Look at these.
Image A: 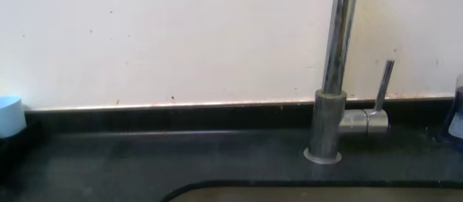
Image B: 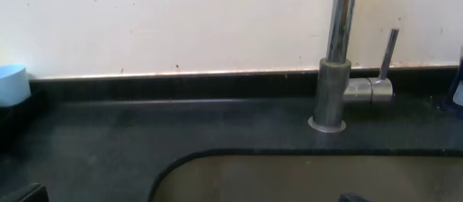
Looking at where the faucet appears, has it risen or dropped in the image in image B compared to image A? risen
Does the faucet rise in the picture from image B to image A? no
